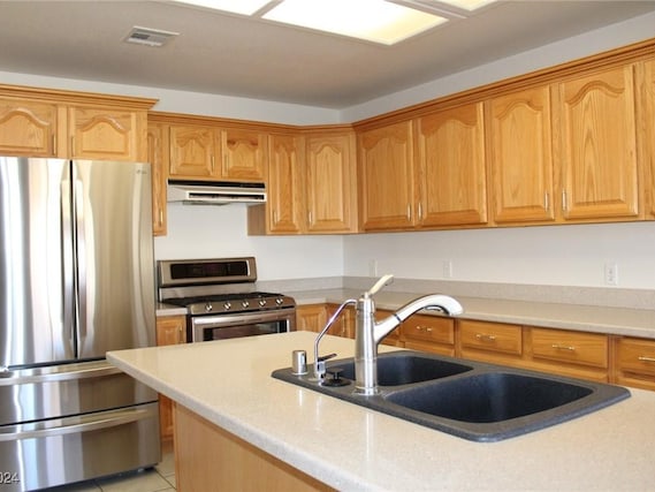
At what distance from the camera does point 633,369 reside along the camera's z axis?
8.66 feet

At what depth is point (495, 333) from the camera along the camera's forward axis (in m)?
3.23

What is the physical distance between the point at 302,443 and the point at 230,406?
338 mm

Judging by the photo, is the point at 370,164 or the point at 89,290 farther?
the point at 370,164

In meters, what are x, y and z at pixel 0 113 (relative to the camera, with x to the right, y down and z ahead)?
(-1.80, -0.73, 3.29)

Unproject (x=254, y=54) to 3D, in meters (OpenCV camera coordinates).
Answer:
(-0.45, -1.17, 3.67)

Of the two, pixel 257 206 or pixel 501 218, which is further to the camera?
pixel 257 206

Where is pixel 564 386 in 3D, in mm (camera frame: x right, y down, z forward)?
(598, 354, 1515)

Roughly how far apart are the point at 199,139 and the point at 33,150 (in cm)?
118

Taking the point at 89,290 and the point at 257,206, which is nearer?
the point at 89,290

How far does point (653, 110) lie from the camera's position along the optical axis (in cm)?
286

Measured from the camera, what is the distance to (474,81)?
4.13 meters

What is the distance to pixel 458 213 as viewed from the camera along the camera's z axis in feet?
12.6

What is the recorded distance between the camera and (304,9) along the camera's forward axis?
2.87 meters

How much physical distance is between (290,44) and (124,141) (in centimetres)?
115

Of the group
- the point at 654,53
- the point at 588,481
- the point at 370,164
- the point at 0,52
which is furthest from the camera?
the point at 370,164

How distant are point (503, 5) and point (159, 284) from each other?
113 inches

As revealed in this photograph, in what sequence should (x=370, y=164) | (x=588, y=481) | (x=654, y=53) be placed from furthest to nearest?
1. (x=370, y=164)
2. (x=654, y=53)
3. (x=588, y=481)

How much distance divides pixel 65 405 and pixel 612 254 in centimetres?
313

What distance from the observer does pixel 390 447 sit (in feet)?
3.67

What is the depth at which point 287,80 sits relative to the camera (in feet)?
14.1

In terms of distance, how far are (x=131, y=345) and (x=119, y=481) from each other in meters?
0.77

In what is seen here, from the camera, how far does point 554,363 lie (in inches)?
116
